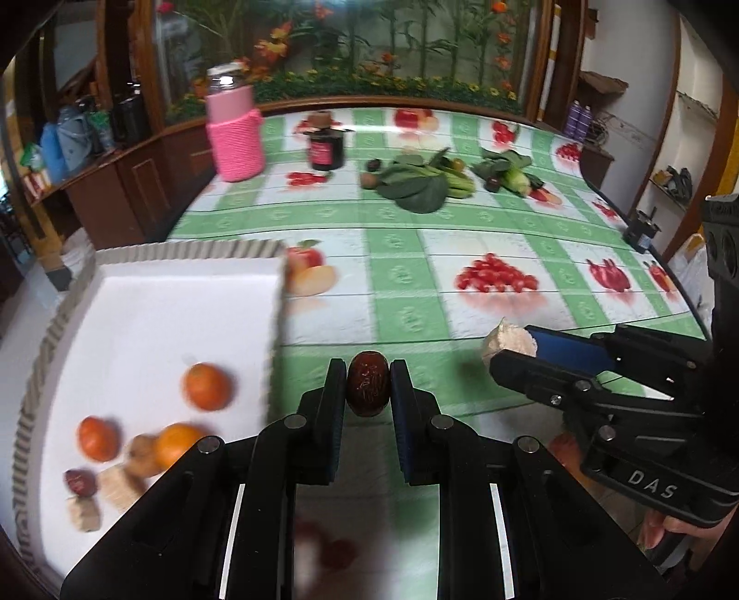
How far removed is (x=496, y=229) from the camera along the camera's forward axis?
313 millimetres

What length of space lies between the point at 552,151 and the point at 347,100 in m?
0.824

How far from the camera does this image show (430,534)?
0.118m

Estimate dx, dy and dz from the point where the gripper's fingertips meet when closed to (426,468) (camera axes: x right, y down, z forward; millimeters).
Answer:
(17, 11, -63)

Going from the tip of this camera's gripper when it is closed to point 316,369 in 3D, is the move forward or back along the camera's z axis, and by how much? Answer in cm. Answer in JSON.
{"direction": "forward", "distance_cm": 6.0}

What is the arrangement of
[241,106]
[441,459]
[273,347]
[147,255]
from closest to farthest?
1. [441,459]
2. [273,347]
3. [147,255]
4. [241,106]

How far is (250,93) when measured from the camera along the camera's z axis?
301 mm

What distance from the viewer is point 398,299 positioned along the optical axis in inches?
9.22

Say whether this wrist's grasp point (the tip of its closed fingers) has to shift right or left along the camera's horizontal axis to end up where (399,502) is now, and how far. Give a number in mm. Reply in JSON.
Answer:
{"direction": "right", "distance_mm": 19}

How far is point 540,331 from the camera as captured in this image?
136mm

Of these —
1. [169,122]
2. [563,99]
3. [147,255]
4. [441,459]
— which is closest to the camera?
[441,459]

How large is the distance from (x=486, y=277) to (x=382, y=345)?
0.127 meters

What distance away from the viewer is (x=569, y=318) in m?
0.226

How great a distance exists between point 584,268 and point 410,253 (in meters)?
0.232

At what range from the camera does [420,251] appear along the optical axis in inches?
10.88

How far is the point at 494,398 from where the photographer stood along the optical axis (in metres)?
0.177

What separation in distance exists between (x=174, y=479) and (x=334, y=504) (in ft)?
0.366

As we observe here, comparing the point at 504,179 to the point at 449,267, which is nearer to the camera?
the point at 449,267

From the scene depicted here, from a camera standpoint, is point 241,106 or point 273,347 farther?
point 241,106

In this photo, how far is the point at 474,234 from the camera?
30.1 centimetres

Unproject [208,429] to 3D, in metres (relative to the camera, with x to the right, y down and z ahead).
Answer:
(-0.101, 0.082, 0.149)

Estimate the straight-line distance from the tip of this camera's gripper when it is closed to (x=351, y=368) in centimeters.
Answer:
1.4

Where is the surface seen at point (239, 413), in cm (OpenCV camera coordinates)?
(-8.1, 7.2, 16.0)

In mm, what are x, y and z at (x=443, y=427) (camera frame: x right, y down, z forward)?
(23, 37, 77)

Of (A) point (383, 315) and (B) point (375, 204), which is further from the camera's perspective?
(B) point (375, 204)

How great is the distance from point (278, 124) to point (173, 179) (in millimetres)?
1001

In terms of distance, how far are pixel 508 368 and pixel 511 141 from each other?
0.585 metres
